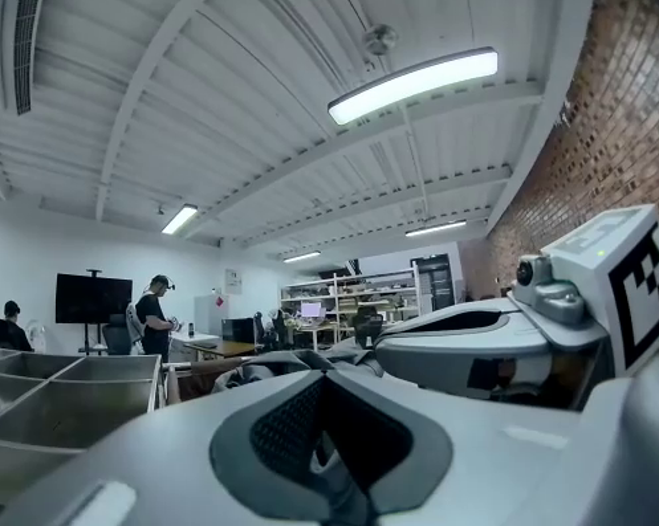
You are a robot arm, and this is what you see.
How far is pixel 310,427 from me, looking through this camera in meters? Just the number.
0.083
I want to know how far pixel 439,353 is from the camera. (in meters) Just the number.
0.098
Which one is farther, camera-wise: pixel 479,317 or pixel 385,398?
pixel 479,317
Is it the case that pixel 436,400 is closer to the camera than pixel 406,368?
yes
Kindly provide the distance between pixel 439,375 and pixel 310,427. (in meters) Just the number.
0.077
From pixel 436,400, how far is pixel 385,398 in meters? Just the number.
0.020
